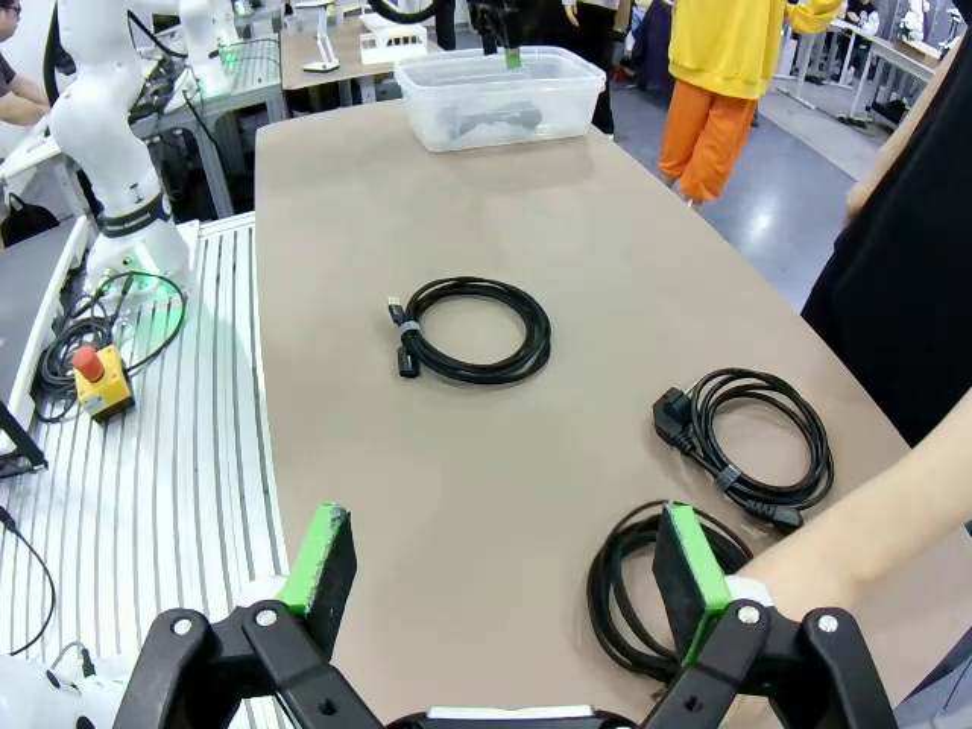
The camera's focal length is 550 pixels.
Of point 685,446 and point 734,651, point 685,446 is lower.
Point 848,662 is 12 inches above the table.
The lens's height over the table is 15 inches.
